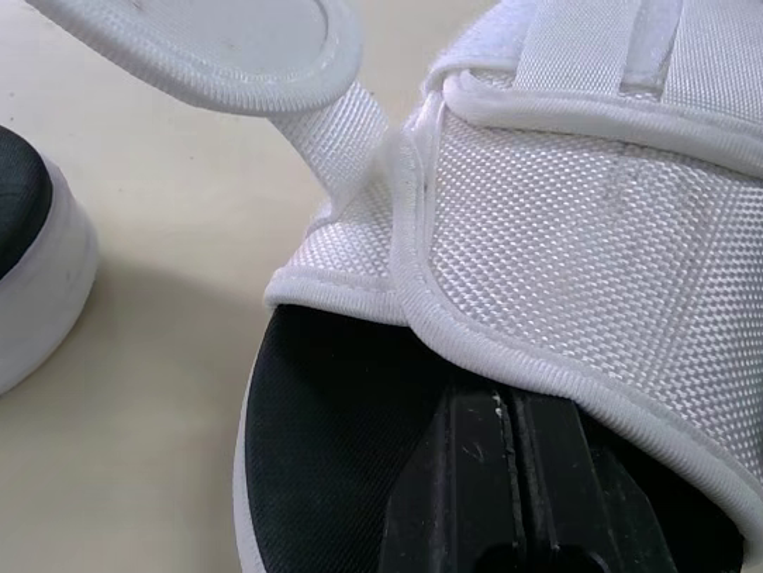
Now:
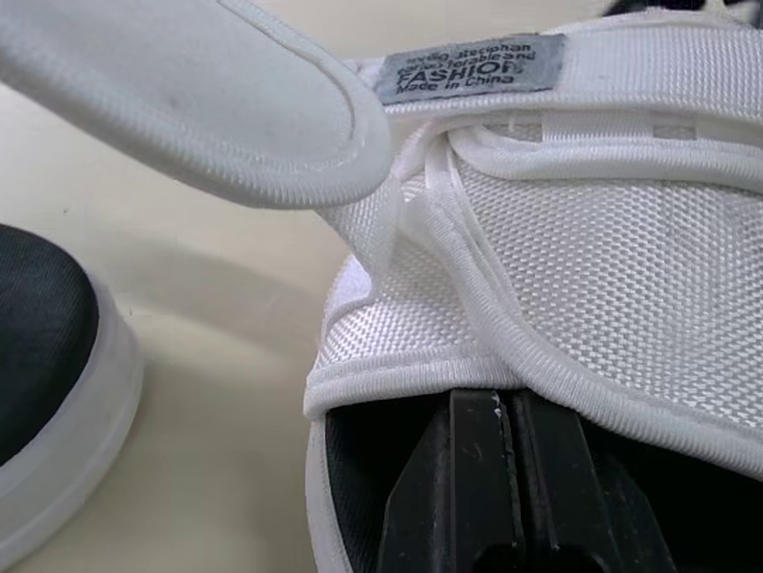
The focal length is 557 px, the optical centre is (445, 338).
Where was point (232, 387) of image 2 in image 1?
[186, 264]
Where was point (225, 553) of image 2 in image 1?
[185, 391]
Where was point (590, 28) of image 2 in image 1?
out of view
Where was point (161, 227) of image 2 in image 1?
[110, 131]
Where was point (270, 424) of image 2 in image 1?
[222, 292]
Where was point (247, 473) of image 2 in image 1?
[202, 330]
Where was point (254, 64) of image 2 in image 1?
out of view
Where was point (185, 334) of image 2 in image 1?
[139, 221]
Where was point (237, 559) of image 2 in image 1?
[195, 395]
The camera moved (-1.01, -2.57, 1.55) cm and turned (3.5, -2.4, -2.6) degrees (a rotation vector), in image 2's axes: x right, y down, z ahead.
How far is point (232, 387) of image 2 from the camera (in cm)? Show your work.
In image 1: (186, 264)
Lens distortion: small
Without the rotation = (186, 264) rotated by (-3.5, 2.4, 2.6) degrees = (218, 289)
Disparity in y = 289 - 387 = -98 px
Pixels from centre = 289 - 338 = -49 px
Depth = (focal length × move down - pixels from centre × move ahead) / disparity = (557 × (-2.57) - (-49) × 1.55) / (-98) = (-1431.49 - (-75.95)) / (-98) = -1355.54 / (-98) = 13.8 cm
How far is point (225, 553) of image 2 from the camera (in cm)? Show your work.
In image 1: (185, 391)
Lens distortion: small
Without the rotation = (185, 391) rotated by (-3.5, 2.4, 2.6) degrees = (208, 413)
Disparity in y = 413 - 553 = -140 px
Pixels from centre = 413 - 338 = 75 px
Depth = (focal length × move down - pixels from centre × move ahead) / disparity = (557 × (-2.57) - 75 × 1.55) / (-140) = (-1431.49 - 116.25) / (-140) = -1547.74 / (-140) = 11.1 cm
